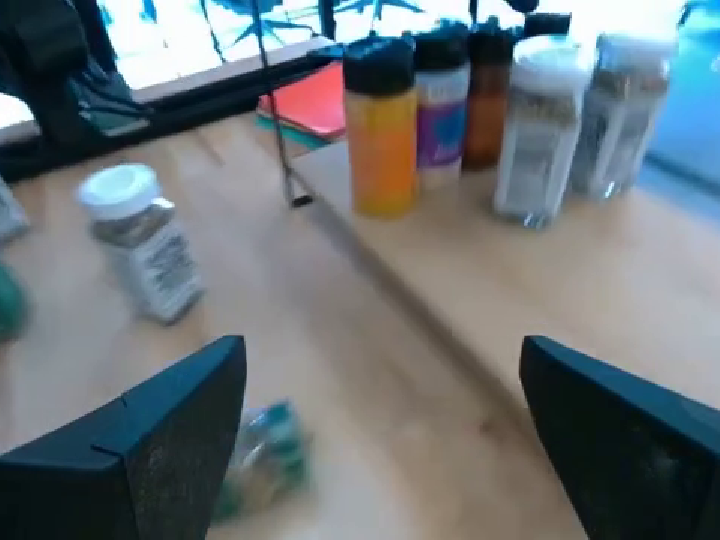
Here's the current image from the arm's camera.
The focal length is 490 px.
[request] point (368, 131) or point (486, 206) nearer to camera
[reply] point (368, 131)
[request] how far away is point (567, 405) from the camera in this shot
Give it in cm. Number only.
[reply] 8.9
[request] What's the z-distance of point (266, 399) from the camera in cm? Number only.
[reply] 29.8
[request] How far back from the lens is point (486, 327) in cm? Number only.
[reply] 27.5
